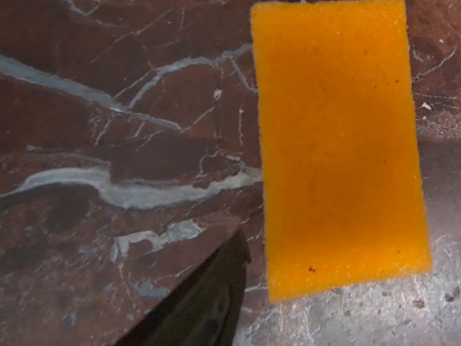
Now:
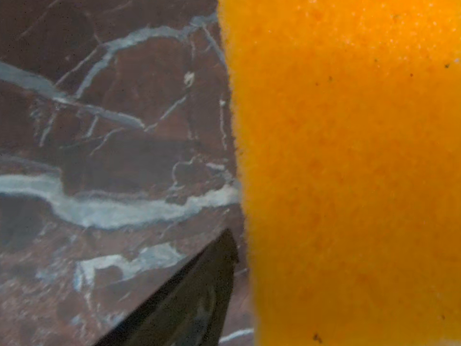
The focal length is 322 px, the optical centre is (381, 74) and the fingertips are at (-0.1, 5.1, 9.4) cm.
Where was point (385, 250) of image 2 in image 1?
[358, 204]
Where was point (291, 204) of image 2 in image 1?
[296, 172]
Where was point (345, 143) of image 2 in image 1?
[333, 131]
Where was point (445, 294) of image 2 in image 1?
[398, 233]
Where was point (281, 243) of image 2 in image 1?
[287, 201]
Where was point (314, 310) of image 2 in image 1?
[309, 249]
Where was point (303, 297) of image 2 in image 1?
[302, 239]
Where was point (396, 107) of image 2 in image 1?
[366, 107]
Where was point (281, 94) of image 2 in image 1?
[292, 99]
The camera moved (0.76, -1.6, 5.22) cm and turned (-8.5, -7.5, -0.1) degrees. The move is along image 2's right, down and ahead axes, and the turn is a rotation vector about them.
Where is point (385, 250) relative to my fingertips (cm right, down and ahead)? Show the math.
Same point in image 1: (358, 204)
Lens distortion: small
With the camera's turn undone = (358, 204) rotated by (8.5, 7.5, 0.1) degrees = (400, 151)
Shift in y = 151 - 250 = -99 px
Pixels from centre = 151 - 74 = 77 px
Depth = (focal length · move down - pixels from centre · move ahead) / shift = (322 · (-1.6) - 77 · 5.22) / (-99) = (-515.2 - 401.94) / (-99) = -917.14 / (-99) = 9.3 cm
Right of the camera ≈ 0.1 cm
Down from the camera ≈ 4.8 cm
Offset = (right, down, depth) - fingertips = (0.1, 4.8, 9.3) - (-0.1, 5.1, 9.4) = (0.2, -0.3, -0.1) cm
Would the fingertips close on that exact spot? yes
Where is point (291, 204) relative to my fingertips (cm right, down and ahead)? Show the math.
Same point in image 1: (296, 172)
Lens distortion: small
With the camera's turn undone = (296, 172) rotated by (8.5, 7.5, 0.1) degrees = (342, 120)
Shift in y = 120 - 204 = -84 px
Pixels from centre = 120 - 74 = 46 px
Depth = (focal length · move down - pixels from centre · move ahead) / shift = (322 · (-1.6) - 46 · 5.22) / (-84) = (-515.2 - 240.12) / (-84) = -755.32 / (-84) = 9.0 cm
Right of the camera ≈ -2.5 cm
Down from the camera ≈ 3.4 cm
Offset = (right, down, depth) - fingertips = (-2.5, 3.4, 9.0) - (-0.1, 5.1, 9.4) = (-2.4, -1.7, -0.4) cm
Would the fingertips close on that exact spot? maybe
